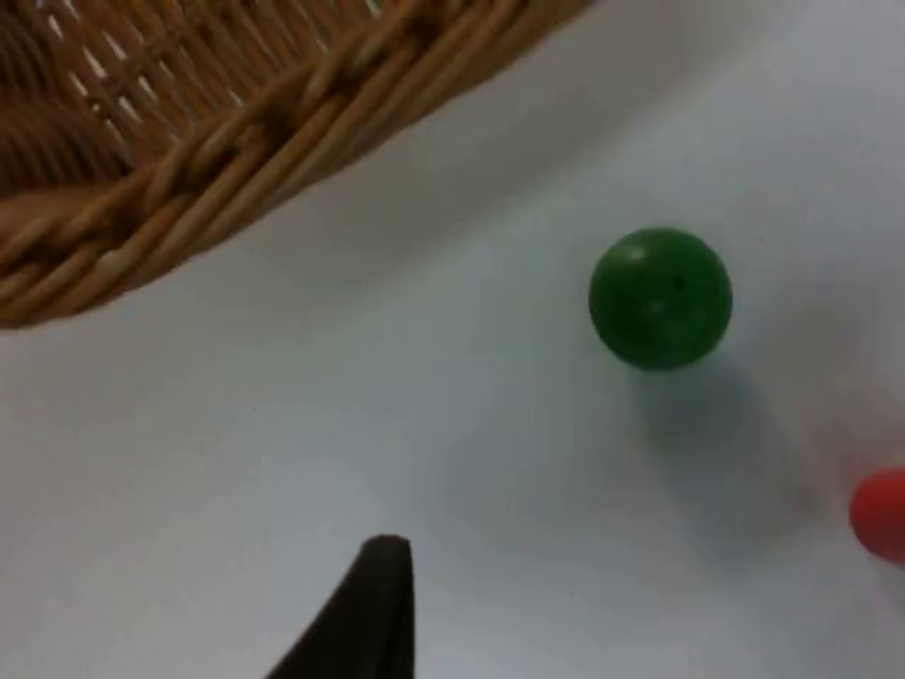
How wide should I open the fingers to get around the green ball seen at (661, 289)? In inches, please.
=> 1.6 inches
